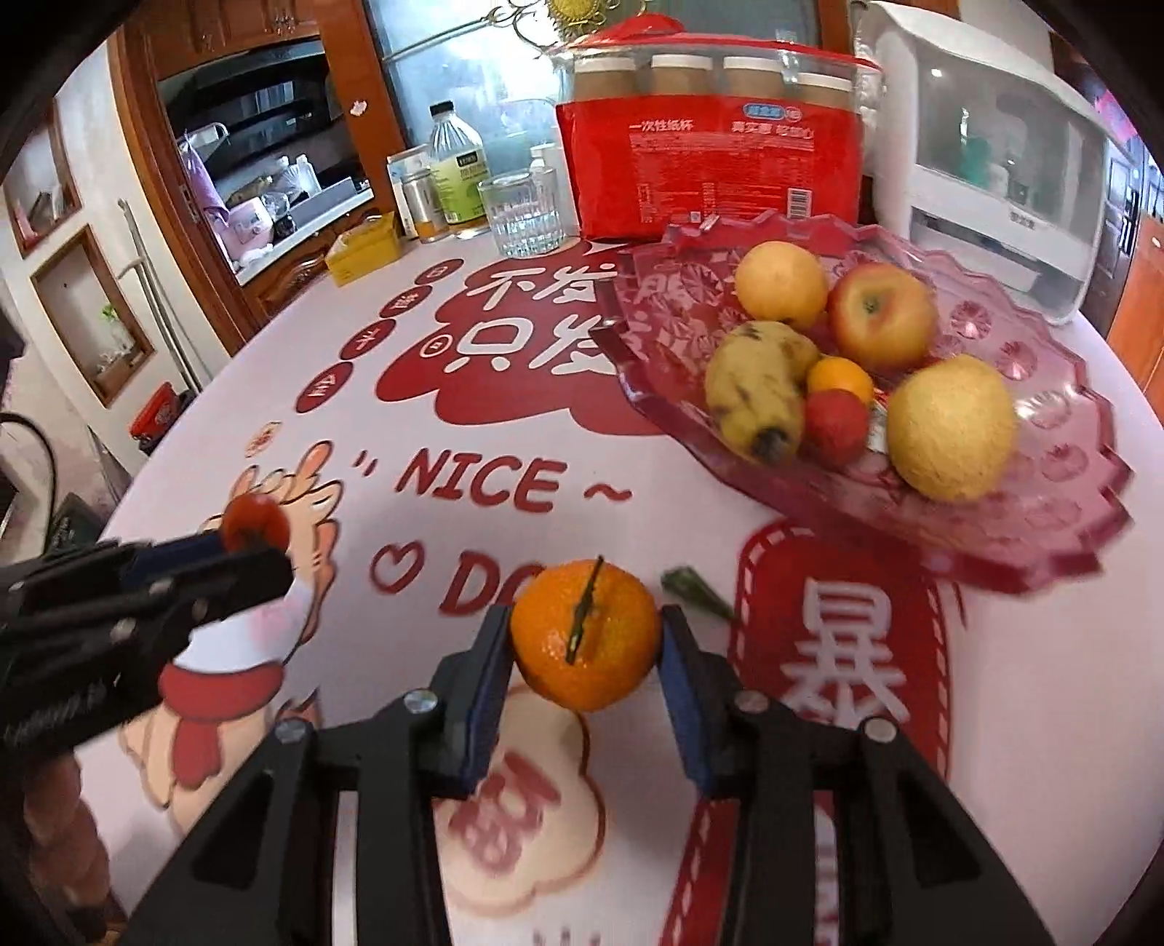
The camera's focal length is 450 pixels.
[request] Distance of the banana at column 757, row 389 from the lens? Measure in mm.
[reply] Around 121 millimeters.
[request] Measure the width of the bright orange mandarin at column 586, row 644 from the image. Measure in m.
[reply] Around 0.037 meters.
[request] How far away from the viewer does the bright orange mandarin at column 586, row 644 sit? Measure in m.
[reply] Around 0.098 meters.
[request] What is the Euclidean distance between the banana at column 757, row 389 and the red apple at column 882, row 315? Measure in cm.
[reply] Around 13.0 centimeters.
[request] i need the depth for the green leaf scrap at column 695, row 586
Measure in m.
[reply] Around 0.166 meters.
